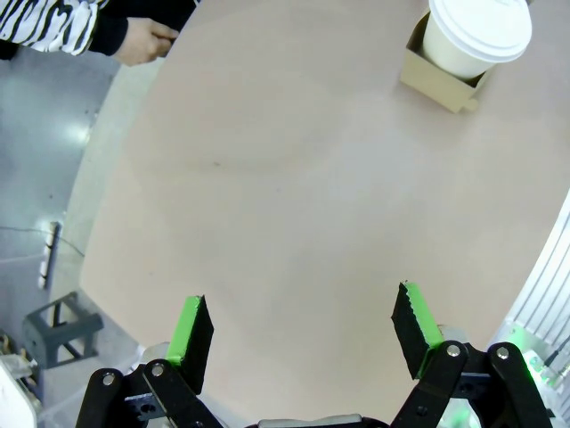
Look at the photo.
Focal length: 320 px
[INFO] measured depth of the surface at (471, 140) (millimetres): 342
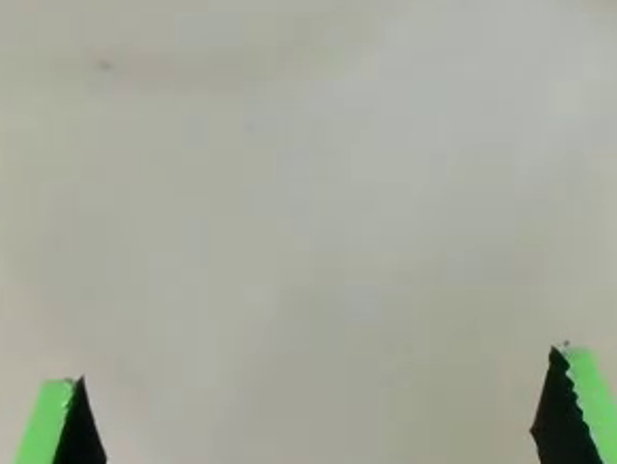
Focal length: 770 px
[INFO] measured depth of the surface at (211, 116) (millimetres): 406
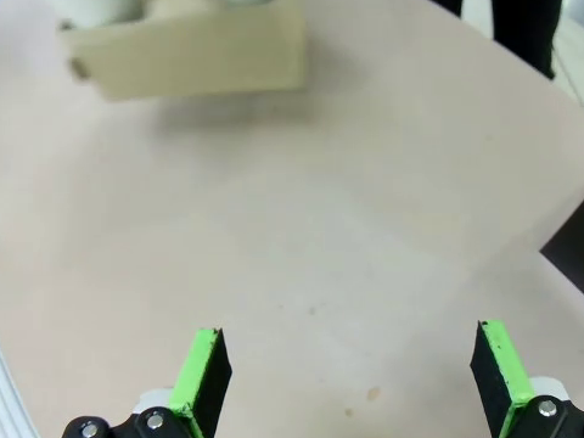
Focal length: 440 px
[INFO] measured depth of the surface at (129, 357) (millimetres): 359
